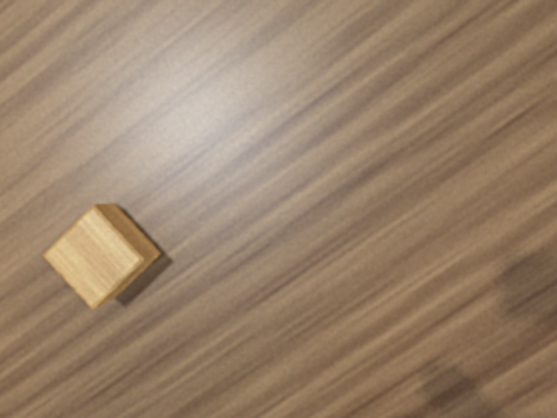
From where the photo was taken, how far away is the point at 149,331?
322 mm

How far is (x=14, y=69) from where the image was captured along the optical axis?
1.060 feet

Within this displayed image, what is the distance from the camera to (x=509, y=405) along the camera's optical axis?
0.31m

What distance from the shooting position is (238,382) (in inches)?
12.56

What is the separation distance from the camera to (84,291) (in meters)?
0.29

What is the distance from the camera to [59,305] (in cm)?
32.5

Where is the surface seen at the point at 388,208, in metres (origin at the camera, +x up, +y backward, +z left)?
(0.000, -0.312, -0.047)

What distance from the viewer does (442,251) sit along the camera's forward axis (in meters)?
0.31

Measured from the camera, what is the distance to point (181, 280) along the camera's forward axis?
0.32 meters

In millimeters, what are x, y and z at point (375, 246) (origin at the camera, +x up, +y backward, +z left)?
(-17, -312, -42)
